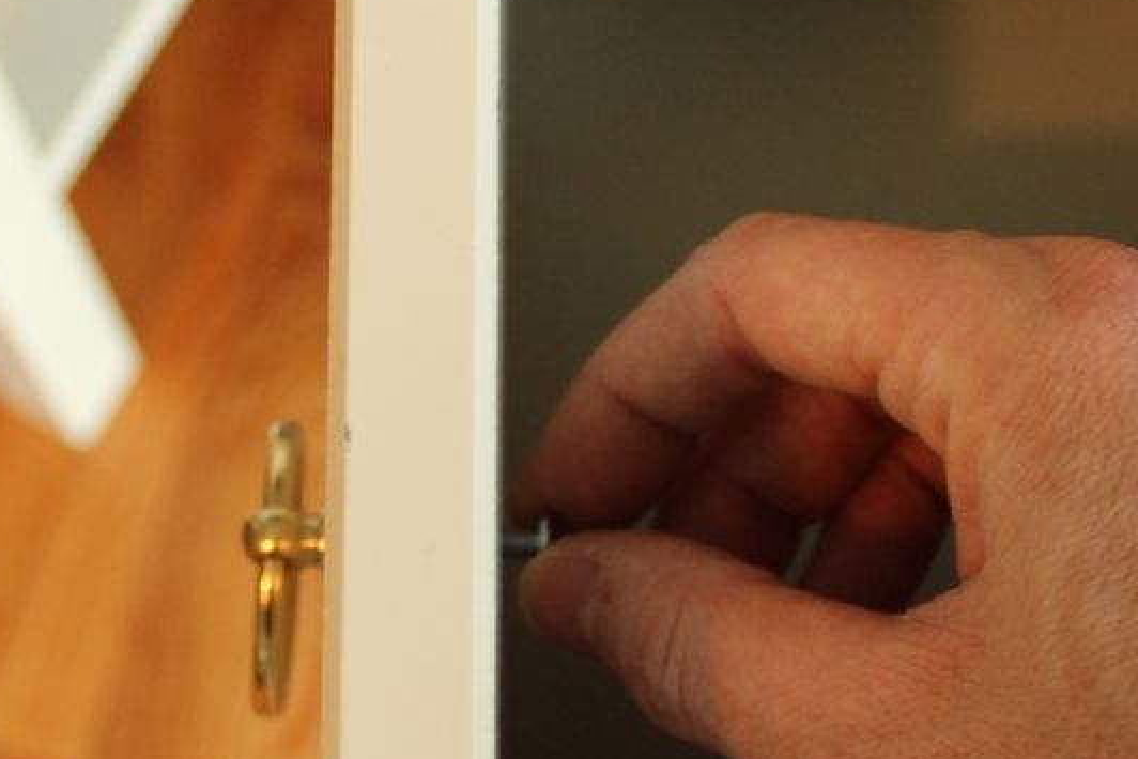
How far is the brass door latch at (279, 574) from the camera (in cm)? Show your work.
Endpoints: (283, 421), (281, 711)
Actual size ≈ 5.6 cm
Size in pixels = √((283 - 281)² + (711 - 421)²) = 290 px
Focal length ≈ 2080 px
Depth = focal length × actual size / size in pixels = 2080 × 5.6 / 290 = 40.2 cm
